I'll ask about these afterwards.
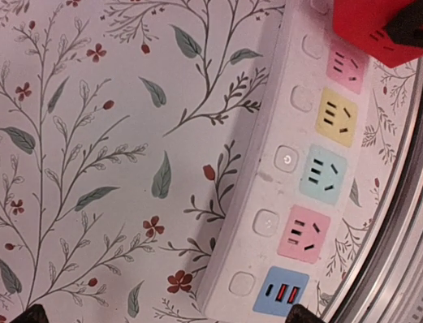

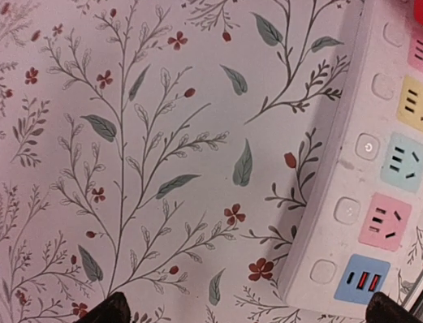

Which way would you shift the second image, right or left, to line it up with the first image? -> left
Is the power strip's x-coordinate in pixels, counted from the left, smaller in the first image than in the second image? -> yes
